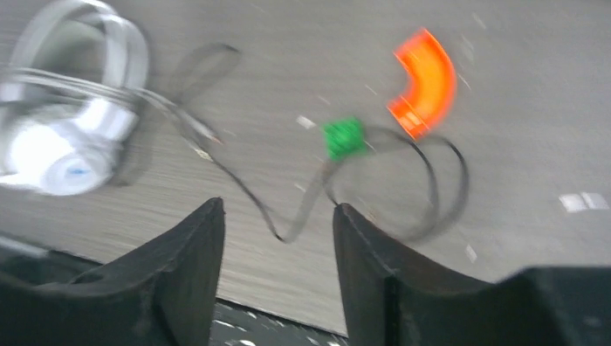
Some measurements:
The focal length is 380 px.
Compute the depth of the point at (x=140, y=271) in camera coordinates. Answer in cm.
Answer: approx. 7.9 centimeters
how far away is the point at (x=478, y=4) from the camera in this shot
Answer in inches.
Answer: approx. 12.7 inches
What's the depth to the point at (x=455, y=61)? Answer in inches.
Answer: approx. 12.9 inches
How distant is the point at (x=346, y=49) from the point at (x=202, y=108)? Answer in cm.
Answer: approx. 16.5 centimeters
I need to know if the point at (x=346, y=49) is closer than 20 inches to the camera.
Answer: yes
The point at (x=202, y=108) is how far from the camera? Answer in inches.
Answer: approx. 15.9 inches
